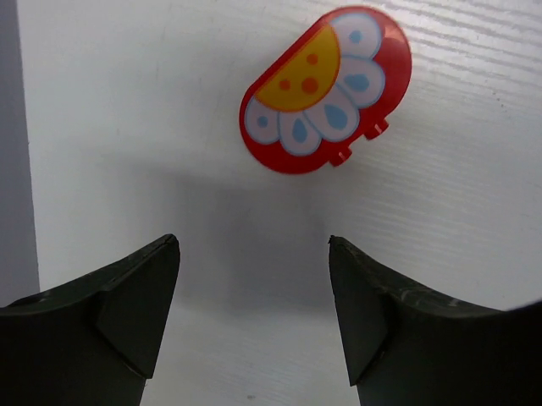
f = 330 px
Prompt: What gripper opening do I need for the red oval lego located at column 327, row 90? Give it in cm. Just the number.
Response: 4.2

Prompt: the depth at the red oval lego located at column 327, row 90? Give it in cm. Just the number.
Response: 11.1

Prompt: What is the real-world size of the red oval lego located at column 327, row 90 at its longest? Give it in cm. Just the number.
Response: 6.2

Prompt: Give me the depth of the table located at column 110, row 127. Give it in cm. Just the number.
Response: 16.7

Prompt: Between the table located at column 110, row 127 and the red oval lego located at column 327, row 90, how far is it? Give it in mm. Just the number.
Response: 114

